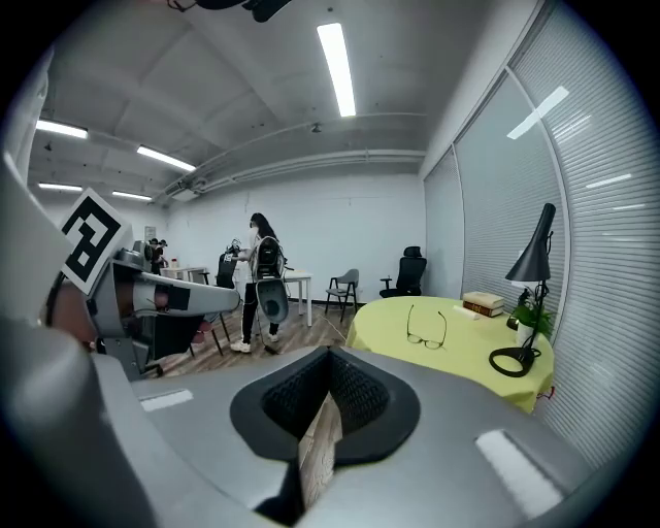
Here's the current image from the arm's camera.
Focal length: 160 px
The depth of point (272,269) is 141 centimeters.
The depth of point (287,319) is 241 centimeters.
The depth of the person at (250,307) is 147 centimeters.
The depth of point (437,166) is 173 centimeters.
